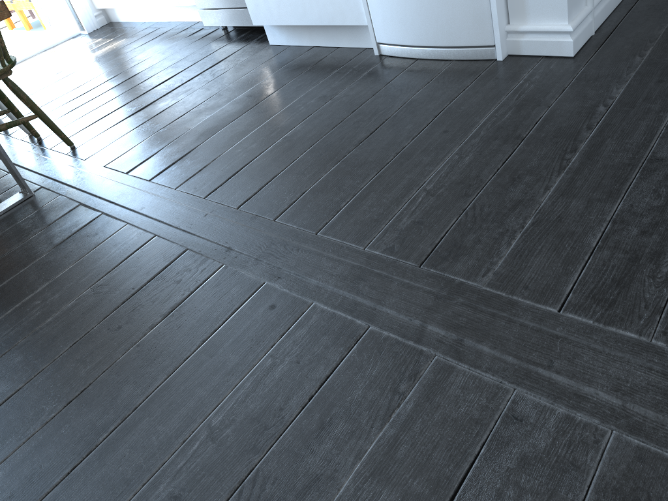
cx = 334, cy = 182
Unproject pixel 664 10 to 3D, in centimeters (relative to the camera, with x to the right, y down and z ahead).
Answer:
(129, -67, 223)

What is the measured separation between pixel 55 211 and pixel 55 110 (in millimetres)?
1257

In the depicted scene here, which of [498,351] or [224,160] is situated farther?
[224,160]

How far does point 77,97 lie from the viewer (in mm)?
3317

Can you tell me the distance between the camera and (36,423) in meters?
1.32

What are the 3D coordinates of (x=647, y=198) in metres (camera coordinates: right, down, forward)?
(0.76, 0.04, 1.39)

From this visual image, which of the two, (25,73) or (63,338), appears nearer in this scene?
(63,338)

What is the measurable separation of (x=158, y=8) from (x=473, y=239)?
11.8ft

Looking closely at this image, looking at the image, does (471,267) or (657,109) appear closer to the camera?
(471,267)

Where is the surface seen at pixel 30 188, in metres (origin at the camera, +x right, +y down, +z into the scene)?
(-1.28, 0.03, 2.41)

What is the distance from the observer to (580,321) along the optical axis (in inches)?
45.4

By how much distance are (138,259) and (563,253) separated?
3.97ft

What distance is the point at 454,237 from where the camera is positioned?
146 cm

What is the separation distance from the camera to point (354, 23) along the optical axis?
8.58 ft

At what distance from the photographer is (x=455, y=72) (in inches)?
89.2

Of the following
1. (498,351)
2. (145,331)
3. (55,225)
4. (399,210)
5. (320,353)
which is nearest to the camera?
(498,351)

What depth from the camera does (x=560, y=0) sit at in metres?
2.04

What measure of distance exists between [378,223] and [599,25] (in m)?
1.34

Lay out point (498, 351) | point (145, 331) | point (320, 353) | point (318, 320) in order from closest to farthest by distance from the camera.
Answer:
point (498, 351) → point (320, 353) → point (318, 320) → point (145, 331)

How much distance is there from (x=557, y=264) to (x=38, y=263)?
5.24 ft

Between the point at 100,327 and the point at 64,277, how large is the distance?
34 centimetres

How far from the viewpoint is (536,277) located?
1283 millimetres

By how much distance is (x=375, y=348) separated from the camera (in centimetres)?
124
